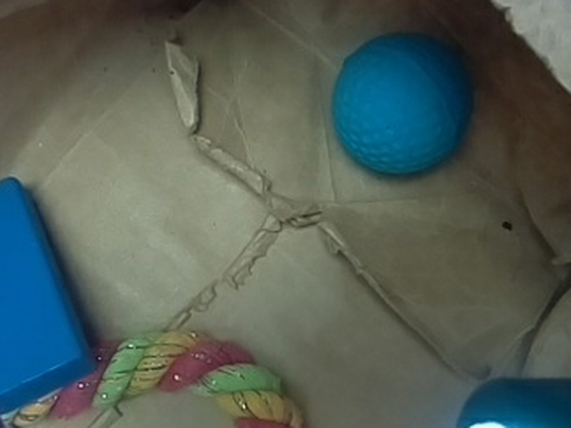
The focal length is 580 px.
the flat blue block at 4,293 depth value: 0.146 m.
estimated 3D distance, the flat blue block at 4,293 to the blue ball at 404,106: 0.119 m.
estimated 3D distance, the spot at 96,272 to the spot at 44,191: 0.030 m.
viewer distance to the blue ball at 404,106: 0.163 m.
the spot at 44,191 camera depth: 0.175 m.
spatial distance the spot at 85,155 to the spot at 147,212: 0.027 m.
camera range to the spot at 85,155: 0.178 m.
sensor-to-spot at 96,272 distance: 0.173 m.
